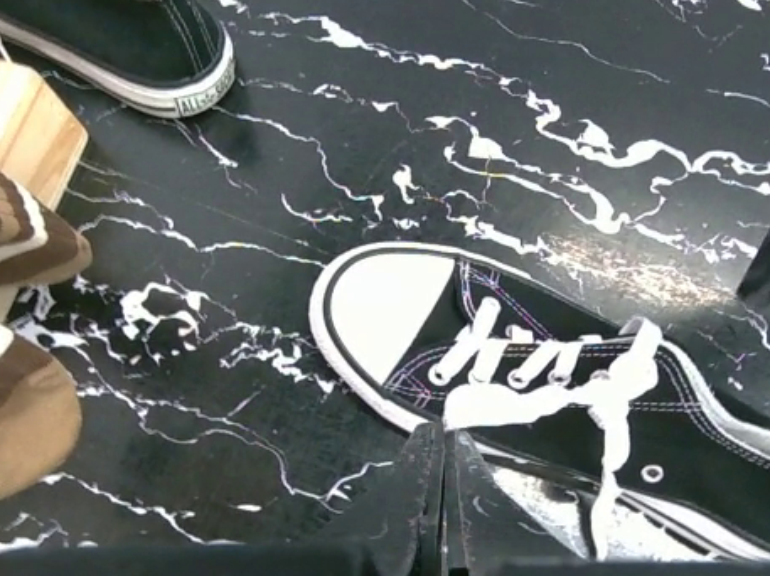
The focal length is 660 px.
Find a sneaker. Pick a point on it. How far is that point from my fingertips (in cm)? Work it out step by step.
Where the fingertips would meet: at (448, 445), depth ~ 14.9 cm
Sneaker: at (433, 332), depth ~ 28.5 cm
Forward = object depth - fingertip depth = 28.5 - 14.9 = 13.6 cm
Right of the fingertips ~ -0.8 cm
Down from the fingertips ~ -3.1 cm
Distance = sqrt(forward**2 + right**2 + down**2) = sqrt(13.6**2 + (-0.8)**2 + (-3.1)**2) = 14.0 cm
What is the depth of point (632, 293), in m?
0.34
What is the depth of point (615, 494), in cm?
29.1
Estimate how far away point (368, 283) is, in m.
0.29
